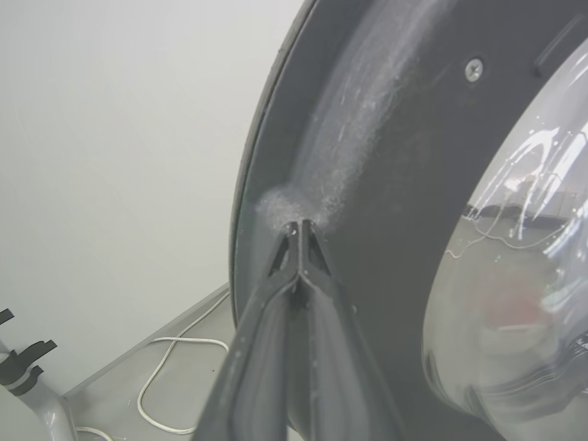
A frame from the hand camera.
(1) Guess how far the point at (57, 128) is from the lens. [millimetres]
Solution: 608 mm from the camera.
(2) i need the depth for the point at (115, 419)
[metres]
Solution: Maybe 0.768 m.
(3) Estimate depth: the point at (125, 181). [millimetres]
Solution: Maybe 722 mm.
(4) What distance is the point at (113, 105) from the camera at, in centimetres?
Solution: That's 65.3 cm.
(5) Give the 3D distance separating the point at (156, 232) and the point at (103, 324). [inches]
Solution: My estimate is 11.0 in.
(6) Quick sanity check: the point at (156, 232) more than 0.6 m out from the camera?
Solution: Yes.
